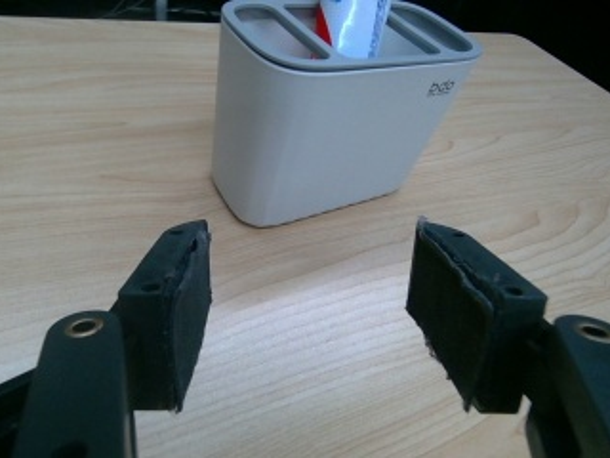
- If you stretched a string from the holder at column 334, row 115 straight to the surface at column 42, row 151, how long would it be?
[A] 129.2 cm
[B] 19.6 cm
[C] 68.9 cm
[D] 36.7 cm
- [B]
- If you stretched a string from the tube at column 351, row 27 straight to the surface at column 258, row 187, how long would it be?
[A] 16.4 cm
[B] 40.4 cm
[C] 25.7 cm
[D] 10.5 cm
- [D]
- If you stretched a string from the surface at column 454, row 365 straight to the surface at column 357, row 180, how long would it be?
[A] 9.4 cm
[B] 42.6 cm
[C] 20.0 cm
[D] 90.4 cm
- [C]
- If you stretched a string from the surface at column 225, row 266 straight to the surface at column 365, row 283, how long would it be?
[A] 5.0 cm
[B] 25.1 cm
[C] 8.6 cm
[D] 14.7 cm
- [C]
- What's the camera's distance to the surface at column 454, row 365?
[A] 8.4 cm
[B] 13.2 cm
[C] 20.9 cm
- [A]
